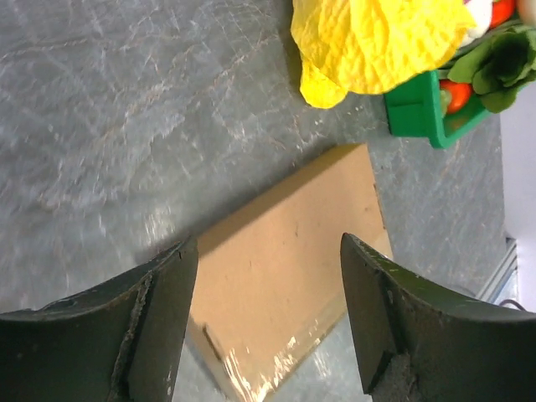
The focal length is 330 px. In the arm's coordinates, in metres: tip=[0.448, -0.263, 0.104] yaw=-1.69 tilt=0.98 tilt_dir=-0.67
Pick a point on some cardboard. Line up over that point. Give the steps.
Cardboard: pixel (269, 292)
Where the gripper would land: (183, 222)
Offset right in the picture ≈ 0.052 m
Offset up in the picture ≈ -0.053 m
Picture right, in the arm's axes = (cos(yaw), sin(yaw)) = (cos(-1.69), sin(-1.69)) = (-0.119, -0.993)
Picture up, in the arm's axes = (-sin(yaw), cos(yaw)) = (0.993, -0.119)
Move = offset right × picture right + offset up × picture up = 0.052 × (-0.119, -0.993) + (-0.053) × (0.993, -0.119) = (-0.059, -0.045) m
Target = tip + move = (0.448, -0.263) + (-0.059, -0.045) = (0.389, -0.308) m
Distance to move = √((-0.059)² + (-0.045)²) = 0.074 m
Lined up before moving (within 0.02 m)? 0.074 ≥ 0.02, so no
